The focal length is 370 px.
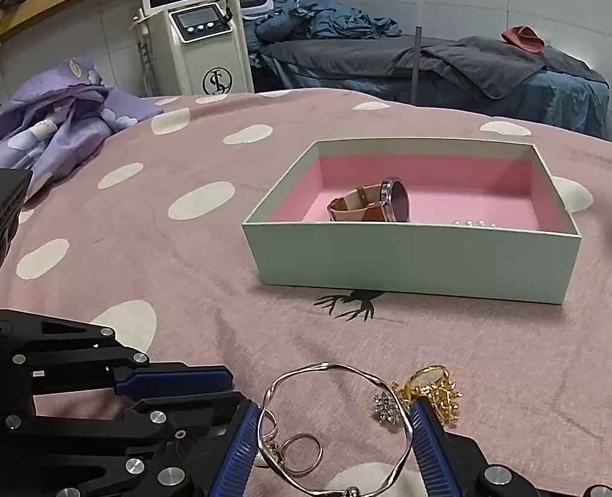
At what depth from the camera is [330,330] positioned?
199 millimetres

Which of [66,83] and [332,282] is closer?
[332,282]

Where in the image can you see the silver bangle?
[338, 431]

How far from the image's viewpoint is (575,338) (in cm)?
15.7

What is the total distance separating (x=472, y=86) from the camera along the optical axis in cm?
78.7

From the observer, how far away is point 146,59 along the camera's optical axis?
4.548 feet

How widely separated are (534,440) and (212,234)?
0.894 feet

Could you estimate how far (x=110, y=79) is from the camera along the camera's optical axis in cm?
159.2

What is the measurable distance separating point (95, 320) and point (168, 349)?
78 mm

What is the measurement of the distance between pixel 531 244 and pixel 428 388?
0.093 m

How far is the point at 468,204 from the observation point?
0.941 ft

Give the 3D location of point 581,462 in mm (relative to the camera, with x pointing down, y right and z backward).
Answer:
(83, 113, -101)

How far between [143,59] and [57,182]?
3.852 feet

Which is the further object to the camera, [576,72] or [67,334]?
[576,72]

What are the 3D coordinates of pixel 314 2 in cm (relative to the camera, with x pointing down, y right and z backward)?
(-134.0, 1.4, -166.7)

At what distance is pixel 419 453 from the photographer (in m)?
0.094

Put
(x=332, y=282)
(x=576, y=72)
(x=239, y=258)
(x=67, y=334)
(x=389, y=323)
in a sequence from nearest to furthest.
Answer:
1. (x=67, y=334)
2. (x=389, y=323)
3. (x=332, y=282)
4. (x=239, y=258)
5. (x=576, y=72)

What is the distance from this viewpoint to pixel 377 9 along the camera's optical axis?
190.3cm
